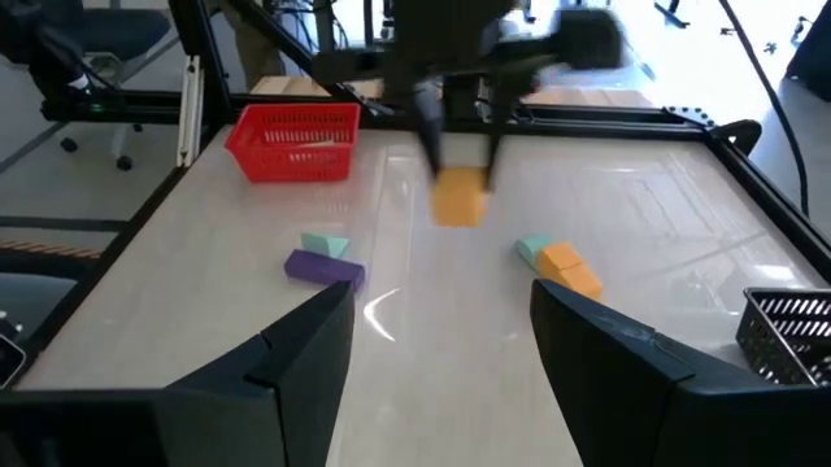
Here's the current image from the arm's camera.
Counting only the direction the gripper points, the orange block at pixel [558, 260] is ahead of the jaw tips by 26.0 cm.
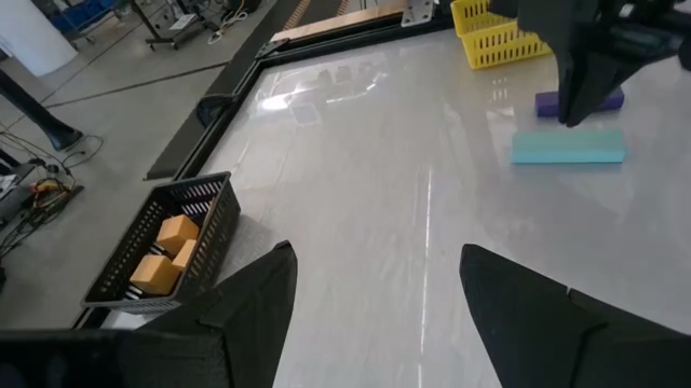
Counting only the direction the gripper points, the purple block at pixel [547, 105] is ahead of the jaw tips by 27.6 cm.
